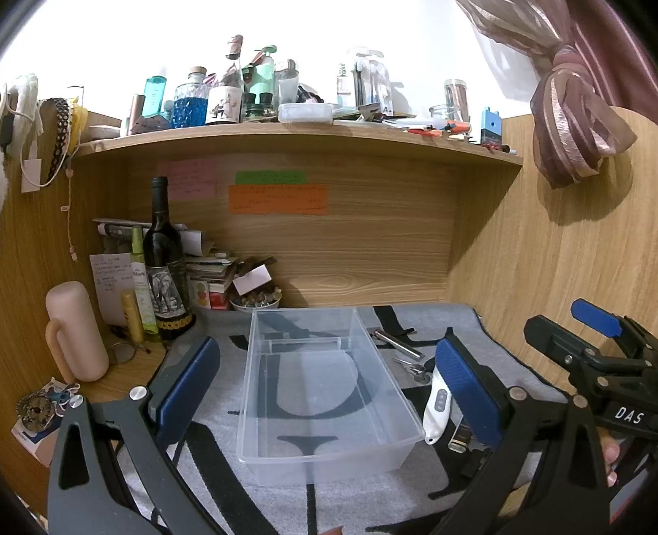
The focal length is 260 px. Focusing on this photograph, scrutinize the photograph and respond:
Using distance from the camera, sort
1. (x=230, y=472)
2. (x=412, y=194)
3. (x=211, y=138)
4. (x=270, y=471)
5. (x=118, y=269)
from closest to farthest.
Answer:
1. (x=270, y=471)
2. (x=230, y=472)
3. (x=211, y=138)
4. (x=118, y=269)
5. (x=412, y=194)

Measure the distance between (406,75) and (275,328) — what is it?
62.7cm

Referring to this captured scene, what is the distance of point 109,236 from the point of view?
0.354 m

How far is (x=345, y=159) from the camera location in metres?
0.512

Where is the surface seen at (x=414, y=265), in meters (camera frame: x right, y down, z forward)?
(0.208, -0.005, 0.609)

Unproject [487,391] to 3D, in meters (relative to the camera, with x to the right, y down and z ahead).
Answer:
(0.051, 0.040, 0.065)

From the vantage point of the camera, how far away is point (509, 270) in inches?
15.76

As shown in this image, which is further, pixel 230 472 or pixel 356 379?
pixel 356 379

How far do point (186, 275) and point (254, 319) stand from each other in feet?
0.470

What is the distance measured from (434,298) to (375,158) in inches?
15.24

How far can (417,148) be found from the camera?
0.351m

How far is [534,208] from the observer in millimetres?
326

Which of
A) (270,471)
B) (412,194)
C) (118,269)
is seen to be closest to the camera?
(270,471)

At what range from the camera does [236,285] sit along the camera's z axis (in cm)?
48.2

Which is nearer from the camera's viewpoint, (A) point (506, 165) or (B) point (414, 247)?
(A) point (506, 165)

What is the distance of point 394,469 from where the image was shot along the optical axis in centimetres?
20.7

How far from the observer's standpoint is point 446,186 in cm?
55.4

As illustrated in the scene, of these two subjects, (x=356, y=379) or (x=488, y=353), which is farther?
(x=488, y=353)

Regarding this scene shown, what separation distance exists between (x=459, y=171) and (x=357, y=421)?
0.570 metres

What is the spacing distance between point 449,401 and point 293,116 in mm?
411

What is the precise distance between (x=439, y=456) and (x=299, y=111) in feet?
1.413

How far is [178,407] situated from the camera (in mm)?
63

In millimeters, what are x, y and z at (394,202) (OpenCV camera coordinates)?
(146, -146, 556)
